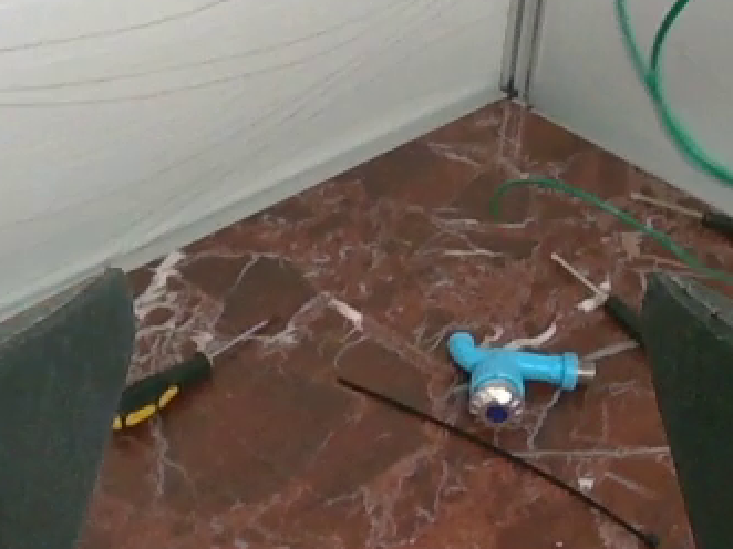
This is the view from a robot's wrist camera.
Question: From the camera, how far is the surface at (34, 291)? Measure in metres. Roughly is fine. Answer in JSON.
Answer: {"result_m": 0.72}

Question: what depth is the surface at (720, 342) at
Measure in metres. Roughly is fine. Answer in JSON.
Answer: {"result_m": 0.11}

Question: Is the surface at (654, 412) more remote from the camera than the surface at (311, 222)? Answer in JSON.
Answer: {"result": false}

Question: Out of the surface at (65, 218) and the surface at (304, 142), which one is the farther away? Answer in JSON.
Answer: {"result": "surface at (304, 142)"}

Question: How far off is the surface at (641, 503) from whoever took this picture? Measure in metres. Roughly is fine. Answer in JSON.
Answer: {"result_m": 0.58}

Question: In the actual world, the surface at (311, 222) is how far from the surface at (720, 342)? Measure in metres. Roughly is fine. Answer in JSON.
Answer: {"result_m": 0.69}

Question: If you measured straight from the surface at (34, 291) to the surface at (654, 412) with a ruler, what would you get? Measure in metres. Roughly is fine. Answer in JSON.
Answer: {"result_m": 0.50}

